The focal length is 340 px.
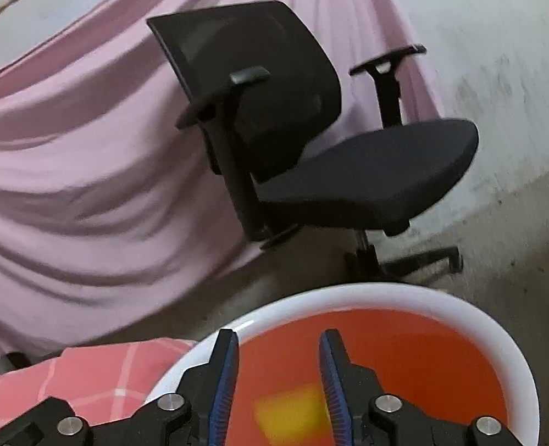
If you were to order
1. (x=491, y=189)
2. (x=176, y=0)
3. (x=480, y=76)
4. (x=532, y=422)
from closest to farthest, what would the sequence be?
(x=532, y=422) → (x=176, y=0) → (x=480, y=76) → (x=491, y=189)

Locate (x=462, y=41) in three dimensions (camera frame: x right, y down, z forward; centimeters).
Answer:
(74.9, -74.7, 106.1)

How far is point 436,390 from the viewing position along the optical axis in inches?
9.08

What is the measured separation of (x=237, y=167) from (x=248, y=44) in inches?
16.18

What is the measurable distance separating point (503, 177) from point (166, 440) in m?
1.620

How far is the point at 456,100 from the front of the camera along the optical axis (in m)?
1.119

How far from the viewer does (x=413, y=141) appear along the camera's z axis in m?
0.633

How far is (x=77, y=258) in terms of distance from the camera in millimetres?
909

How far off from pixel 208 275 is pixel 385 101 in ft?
2.403

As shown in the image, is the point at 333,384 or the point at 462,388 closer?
the point at 333,384

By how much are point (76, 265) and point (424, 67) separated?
126.5cm

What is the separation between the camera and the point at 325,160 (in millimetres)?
735

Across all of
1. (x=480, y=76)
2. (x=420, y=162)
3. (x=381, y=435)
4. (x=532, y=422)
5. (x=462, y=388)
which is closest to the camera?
(x=381, y=435)

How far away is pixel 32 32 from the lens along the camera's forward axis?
0.768 metres

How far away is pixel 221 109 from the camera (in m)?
0.504

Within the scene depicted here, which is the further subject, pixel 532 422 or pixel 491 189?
pixel 491 189

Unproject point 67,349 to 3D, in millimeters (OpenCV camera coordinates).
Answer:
(-246, 144, 324)

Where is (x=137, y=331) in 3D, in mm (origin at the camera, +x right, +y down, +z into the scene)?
(-481, 373, 1070)

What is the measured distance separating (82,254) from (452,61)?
147.6 centimetres

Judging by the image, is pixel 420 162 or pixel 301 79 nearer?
pixel 420 162

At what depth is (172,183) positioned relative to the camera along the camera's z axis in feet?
3.121

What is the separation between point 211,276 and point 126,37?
0.790 metres

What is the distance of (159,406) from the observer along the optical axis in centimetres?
7.3
